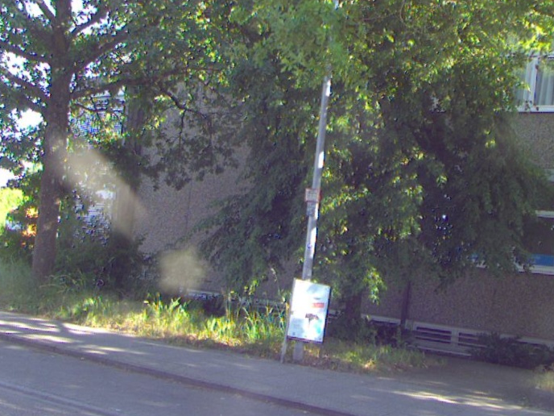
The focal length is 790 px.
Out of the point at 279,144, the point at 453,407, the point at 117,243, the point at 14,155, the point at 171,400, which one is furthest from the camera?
the point at 14,155

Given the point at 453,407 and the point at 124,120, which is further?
the point at 124,120

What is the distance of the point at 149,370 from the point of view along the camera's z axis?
400 inches

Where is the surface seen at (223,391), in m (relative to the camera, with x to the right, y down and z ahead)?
(-0.64, 2.14, 9.49)

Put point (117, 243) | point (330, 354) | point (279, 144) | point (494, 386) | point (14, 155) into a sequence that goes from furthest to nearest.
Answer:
point (14, 155) → point (117, 243) → point (279, 144) → point (330, 354) → point (494, 386)

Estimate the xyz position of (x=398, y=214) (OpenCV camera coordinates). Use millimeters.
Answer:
(2102, 128, 13808)

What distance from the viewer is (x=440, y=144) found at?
16.1 metres

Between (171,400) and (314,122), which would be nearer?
(171,400)

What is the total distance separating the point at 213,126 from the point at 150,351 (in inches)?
428

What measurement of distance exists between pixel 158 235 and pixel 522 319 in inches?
455

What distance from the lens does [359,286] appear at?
1361 cm

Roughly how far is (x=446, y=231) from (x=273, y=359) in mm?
6515

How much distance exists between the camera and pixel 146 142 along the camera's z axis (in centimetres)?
2193

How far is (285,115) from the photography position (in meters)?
13.5

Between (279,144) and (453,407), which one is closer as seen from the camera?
(453,407)

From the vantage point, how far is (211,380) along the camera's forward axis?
9.83m

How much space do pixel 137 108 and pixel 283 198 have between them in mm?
9123

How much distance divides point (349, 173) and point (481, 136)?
2441 millimetres

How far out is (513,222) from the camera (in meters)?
14.8

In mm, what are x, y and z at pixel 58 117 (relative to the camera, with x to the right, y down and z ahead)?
(-4538, -1788, 16716)

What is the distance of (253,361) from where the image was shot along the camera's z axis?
38.7ft

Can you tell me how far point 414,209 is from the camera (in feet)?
44.9

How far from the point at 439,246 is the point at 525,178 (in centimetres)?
222
